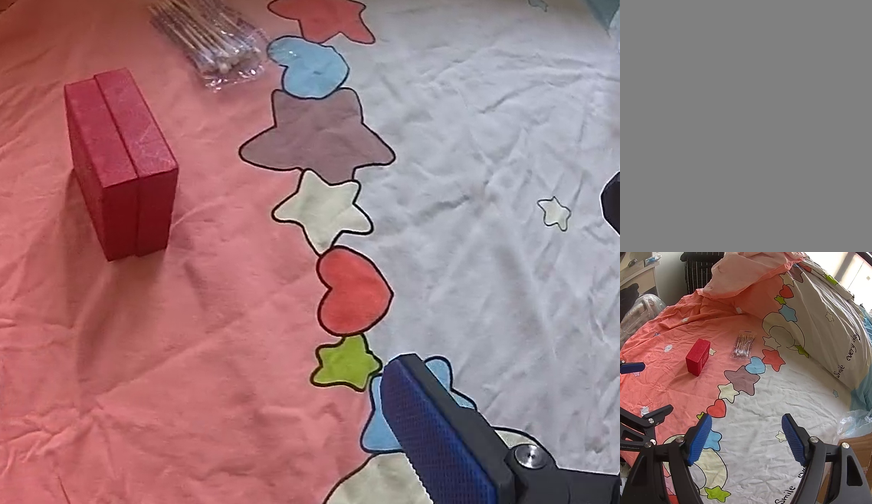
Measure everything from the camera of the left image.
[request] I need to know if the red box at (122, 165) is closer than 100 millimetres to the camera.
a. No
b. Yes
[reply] a.
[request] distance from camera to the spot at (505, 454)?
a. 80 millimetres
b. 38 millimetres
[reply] a.
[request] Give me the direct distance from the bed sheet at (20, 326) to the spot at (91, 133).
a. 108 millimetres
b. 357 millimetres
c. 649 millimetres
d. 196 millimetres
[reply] a.
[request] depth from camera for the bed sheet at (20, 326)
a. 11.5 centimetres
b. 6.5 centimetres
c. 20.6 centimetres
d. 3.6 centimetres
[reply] c.
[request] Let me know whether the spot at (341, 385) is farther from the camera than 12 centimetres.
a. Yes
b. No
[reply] a.
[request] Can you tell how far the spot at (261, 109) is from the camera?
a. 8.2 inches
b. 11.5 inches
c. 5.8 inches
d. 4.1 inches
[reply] b.
